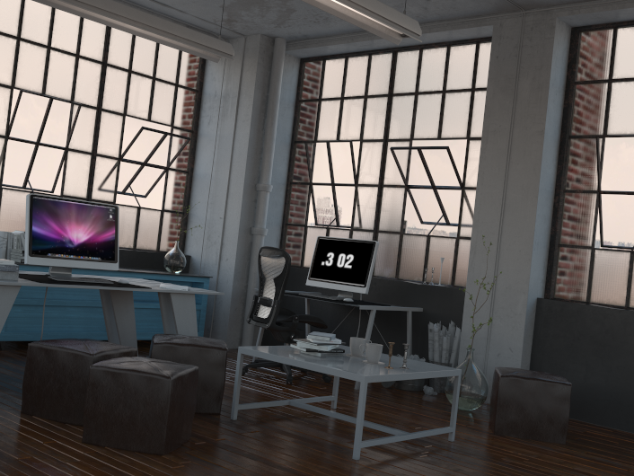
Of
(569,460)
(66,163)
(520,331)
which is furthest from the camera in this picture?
(66,163)

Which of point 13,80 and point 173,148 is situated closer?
point 13,80

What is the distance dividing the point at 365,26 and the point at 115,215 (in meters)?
2.23

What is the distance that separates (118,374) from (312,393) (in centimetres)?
242

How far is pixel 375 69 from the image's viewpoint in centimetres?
803

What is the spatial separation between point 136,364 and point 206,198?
465 centimetres

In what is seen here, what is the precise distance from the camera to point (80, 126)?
7630mm

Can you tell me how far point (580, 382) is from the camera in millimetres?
6245

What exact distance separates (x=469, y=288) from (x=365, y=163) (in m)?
1.90

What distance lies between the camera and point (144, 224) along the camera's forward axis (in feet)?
27.2

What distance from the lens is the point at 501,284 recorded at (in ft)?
21.6

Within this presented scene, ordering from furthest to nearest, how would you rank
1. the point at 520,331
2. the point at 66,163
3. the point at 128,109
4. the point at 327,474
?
the point at 128,109 > the point at 66,163 > the point at 520,331 > the point at 327,474

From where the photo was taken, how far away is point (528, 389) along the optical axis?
5.29 m

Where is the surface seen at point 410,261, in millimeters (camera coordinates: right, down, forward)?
(885, 224, 7554)

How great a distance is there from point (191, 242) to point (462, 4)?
12.4 ft

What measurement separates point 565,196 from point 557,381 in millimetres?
1918

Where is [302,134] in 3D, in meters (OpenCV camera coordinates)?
(-0.16, -1.12, 8.61)

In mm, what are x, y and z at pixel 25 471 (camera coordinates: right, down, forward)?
(-1239, 994, 3352)

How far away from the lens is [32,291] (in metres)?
6.57

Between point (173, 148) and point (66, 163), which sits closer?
point (66, 163)

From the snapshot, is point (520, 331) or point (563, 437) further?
point (520, 331)

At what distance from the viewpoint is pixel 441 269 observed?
7.24 m

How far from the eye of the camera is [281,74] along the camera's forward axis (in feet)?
27.2
